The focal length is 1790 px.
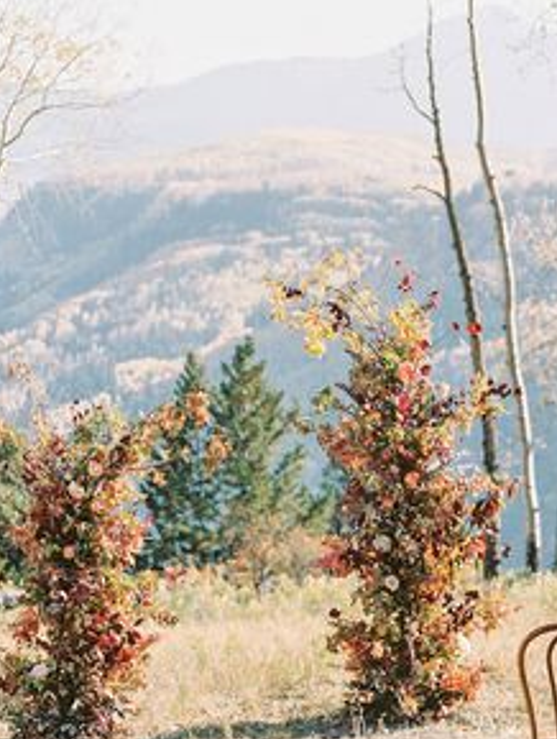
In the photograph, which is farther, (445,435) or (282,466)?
(282,466)

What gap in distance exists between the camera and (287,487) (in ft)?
220

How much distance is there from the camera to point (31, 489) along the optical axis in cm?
1276

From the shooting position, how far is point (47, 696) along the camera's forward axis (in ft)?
41.6

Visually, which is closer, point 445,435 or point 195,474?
point 445,435

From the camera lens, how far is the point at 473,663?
549 inches

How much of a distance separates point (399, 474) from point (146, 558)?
50.6m

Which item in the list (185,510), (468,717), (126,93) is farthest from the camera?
(185,510)

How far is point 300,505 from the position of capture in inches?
2636

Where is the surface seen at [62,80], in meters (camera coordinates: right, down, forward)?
(-3.26, -4.35, 26.69)

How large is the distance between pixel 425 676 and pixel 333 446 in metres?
1.71

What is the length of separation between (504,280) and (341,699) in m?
11.5

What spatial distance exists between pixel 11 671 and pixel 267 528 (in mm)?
50325

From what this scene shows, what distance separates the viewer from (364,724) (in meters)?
12.7

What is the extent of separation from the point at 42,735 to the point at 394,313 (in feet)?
12.5

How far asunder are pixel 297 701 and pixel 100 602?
197 cm

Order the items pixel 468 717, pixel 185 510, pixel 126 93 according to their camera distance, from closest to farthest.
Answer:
pixel 468 717 → pixel 126 93 → pixel 185 510

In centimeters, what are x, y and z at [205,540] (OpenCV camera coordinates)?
(-245, 572, 6057)

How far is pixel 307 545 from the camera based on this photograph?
61.8 metres

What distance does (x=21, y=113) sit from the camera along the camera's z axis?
26550 millimetres

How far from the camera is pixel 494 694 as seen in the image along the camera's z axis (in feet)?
43.8

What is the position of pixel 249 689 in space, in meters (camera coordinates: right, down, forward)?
(-0.23, 2.48, 14.15)
